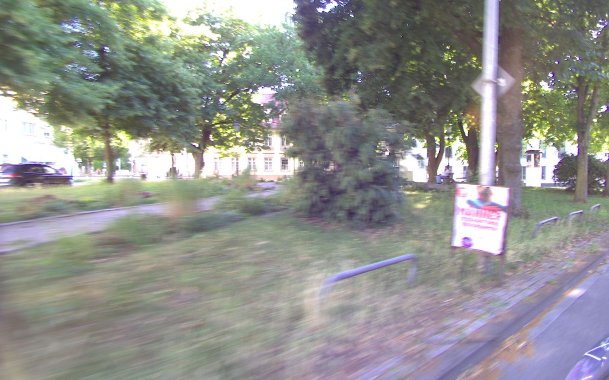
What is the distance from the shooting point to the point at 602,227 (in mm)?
9421

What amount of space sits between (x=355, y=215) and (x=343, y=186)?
0.62 m

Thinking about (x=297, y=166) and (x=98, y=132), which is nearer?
(x=297, y=166)

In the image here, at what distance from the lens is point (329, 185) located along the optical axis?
287 inches

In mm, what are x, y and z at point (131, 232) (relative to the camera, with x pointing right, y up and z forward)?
(-2233, -526, 4660)

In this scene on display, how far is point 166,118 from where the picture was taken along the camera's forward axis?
63.6ft

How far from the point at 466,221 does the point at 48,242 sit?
18.2 ft

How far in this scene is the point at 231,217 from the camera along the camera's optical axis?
6.33 metres

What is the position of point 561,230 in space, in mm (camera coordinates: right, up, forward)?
(5789, -884, 7902)

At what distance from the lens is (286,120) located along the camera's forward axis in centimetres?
729

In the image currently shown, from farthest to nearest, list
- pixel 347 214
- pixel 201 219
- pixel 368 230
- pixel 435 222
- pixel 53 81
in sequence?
pixel 53 81
pixel 435 222
pixel 347 214
pixel 368 230
pixel 201 219

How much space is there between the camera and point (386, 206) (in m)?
7.03

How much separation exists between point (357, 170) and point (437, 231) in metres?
2.12

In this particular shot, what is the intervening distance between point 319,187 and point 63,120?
1102 centimetres

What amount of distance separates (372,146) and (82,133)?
17.0m

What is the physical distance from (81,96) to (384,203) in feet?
37.2

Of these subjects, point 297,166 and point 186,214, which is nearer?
point 186,214

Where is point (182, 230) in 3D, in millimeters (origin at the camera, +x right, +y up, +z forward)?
(-1810, -575, 5360)

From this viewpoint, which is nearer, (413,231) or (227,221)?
(227,221)

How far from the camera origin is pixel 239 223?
5.99 meters

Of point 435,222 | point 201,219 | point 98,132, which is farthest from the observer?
point 98,132

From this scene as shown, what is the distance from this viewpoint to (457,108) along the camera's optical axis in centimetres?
1133

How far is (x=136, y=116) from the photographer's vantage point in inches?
688
